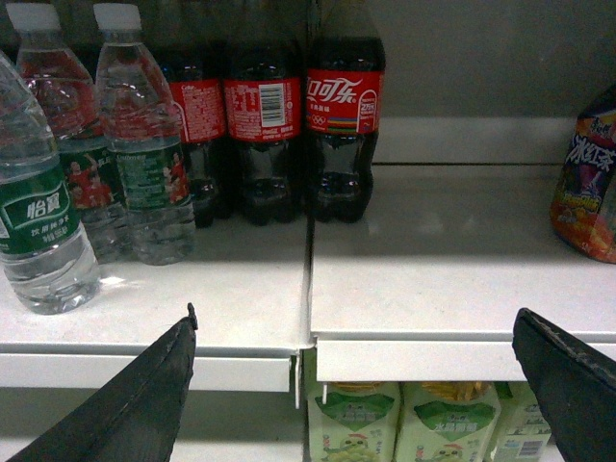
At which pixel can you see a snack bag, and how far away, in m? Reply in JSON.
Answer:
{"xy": [589, 184], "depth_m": 0.356}

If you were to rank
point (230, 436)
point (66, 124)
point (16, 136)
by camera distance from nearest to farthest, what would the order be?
point (16, 136), point (66, 124), point (230, 436)

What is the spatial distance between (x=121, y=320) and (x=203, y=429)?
258 millimetres

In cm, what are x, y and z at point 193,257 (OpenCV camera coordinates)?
(-12.2, 1.6, 39.1)

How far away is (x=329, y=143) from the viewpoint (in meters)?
0.392

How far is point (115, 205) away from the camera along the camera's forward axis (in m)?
0.360

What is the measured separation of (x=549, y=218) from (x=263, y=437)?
0.444 meters

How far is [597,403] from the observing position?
0.239 feet

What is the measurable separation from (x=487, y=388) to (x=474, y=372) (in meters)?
0.099

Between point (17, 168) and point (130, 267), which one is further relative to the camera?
point (130, 267)

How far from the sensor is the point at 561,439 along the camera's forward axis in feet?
0.276

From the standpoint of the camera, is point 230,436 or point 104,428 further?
point 230,436

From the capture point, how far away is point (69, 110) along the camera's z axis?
310mm

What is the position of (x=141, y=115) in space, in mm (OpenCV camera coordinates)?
(-140, -103, 311)

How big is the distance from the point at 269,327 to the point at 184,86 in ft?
0.783

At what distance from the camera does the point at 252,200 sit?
1.416 feet

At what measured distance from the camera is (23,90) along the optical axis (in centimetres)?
25.2

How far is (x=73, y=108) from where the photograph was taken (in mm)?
311
